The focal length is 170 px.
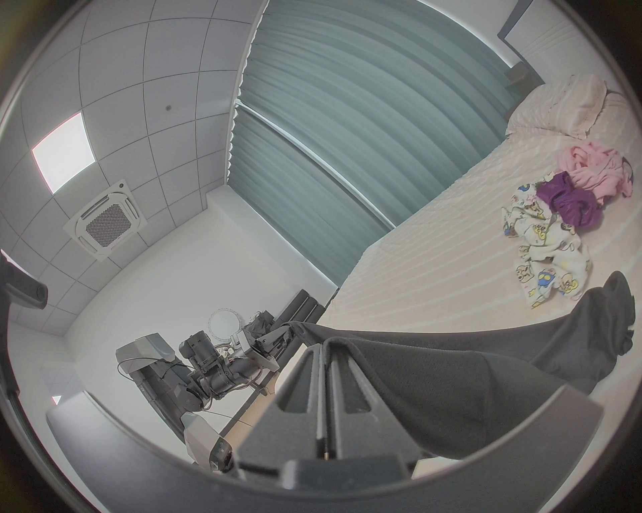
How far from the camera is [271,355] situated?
11.26 inches

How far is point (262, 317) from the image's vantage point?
2.283 m

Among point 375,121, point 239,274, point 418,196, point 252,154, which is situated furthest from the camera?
point 239,274

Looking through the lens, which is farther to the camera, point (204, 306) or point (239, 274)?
point (239, 274)

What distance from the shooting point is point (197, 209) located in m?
2.726

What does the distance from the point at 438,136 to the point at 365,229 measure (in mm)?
1218

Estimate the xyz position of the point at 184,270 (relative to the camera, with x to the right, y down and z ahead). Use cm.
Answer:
(-218.0, 21.0, 234.1)

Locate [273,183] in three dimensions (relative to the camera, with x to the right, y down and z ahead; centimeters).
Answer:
(-67.6, -104.1, 231.1)

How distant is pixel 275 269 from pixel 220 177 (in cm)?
195.0

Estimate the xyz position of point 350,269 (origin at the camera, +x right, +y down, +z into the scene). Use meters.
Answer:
(0.450, 0.185, 2.561)

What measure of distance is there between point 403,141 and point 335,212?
1.098m

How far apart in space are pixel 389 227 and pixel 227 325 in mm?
2566

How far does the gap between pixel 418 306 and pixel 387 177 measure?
136.7 cm

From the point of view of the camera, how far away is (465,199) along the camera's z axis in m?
0.668

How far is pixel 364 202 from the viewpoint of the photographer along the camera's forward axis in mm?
1752

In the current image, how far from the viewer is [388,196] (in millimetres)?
1586

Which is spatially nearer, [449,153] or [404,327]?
[404,327]

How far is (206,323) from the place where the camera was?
218.7cm

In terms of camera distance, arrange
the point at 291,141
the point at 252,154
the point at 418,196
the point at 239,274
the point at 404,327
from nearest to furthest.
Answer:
the point at 404,327 < the point at 418,196 < the point at 291,141 < the point at 252,154 < the point at 239,274

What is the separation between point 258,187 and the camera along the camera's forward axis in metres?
2.508

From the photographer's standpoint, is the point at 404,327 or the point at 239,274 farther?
the point at 239,274

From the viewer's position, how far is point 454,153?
102.0cm

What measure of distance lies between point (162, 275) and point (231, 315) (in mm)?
1324
